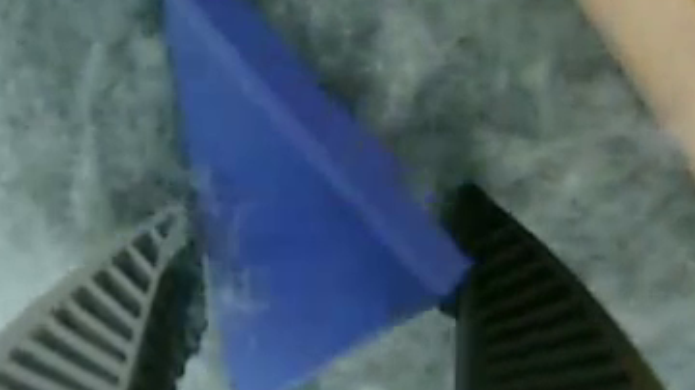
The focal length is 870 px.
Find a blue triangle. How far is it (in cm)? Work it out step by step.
Position in the image: (325, 255)
Edges: (164, 19), (358, 344)
Size in pixels = sqrt((358 - 164)^2 + (344 - 19)^2) = 378 px
Physical size: about 4.7 cm
Depth = focal length * physical size / size in pixels = 870 * 4.7 / 378 = 10.8 cm
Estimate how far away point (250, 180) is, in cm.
10.7
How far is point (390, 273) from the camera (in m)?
0.104
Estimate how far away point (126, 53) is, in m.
0.105
